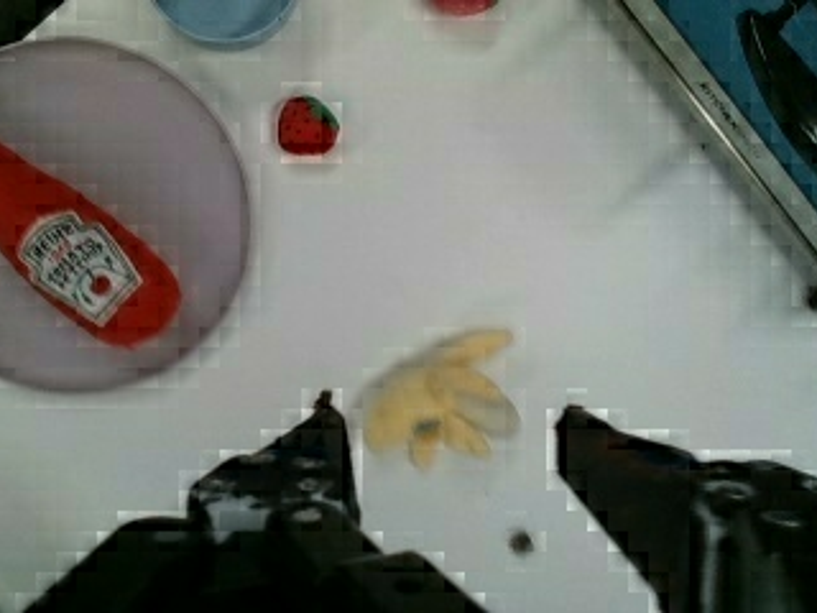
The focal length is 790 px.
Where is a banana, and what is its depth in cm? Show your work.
Position in the image: (440, 397)
Edges: (362, 417), (499, 388)
Size in the image = √((499 - 362)² + (417 - 388)²) = 140 px
Actual size ≈ 10.5 cm
Distance from the camera = focal length · actual size / size in the image = 790 · 10.5 / 140 = 59.2 cm
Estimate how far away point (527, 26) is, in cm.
59.3
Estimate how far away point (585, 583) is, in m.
0.585
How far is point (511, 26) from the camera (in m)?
0.593
